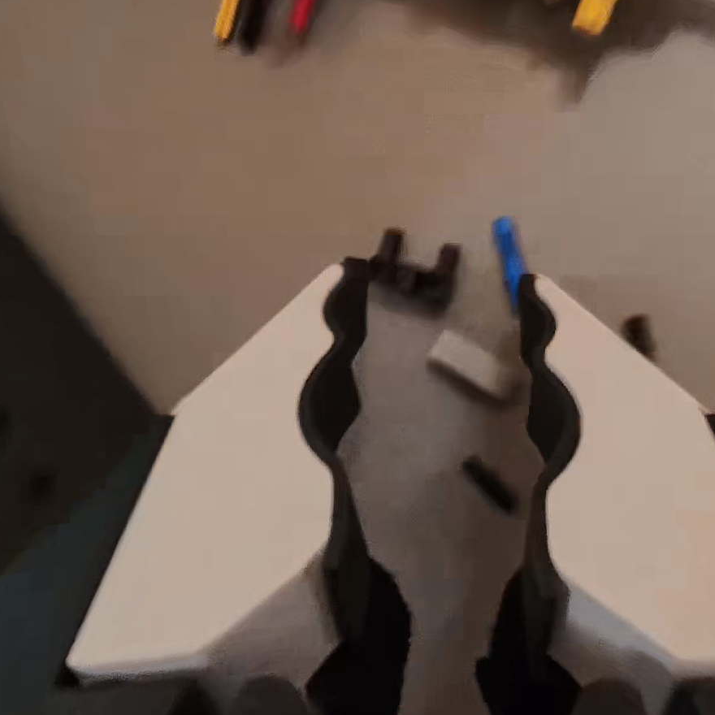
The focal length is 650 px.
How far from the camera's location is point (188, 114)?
0.202m

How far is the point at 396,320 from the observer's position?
0.177m

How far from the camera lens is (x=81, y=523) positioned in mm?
83

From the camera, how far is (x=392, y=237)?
172 millimetres

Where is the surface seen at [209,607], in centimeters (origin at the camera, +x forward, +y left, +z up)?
(7.1, 1.4, -2.6)

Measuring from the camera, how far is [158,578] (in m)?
0.075

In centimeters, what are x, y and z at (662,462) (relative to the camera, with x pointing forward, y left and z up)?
(8.0, -4.0, -1.4)

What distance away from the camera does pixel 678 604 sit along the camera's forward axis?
64 millimetres

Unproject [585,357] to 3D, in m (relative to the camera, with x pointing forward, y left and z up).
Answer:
(0.101, -0.038, 0.000)

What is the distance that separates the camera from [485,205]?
0.171m

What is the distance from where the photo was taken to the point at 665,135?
15.7 centimetres

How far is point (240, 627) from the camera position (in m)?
0.068
